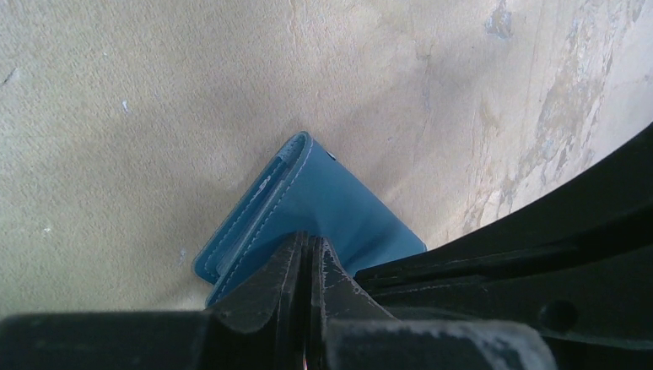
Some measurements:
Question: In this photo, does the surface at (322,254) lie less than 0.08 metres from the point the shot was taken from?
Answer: No

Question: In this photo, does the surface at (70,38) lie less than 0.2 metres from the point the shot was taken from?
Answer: Yes

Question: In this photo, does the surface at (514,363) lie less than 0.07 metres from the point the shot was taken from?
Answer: Yes

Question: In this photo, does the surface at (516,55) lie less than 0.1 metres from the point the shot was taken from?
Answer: No

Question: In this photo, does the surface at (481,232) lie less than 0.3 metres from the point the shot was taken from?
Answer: Yes

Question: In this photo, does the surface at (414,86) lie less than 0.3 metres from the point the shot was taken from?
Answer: Yes

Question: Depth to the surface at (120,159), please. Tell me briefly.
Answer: 0.121 metres or so.

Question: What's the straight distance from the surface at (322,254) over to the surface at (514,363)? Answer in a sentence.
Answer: It's about 0.088 metres.

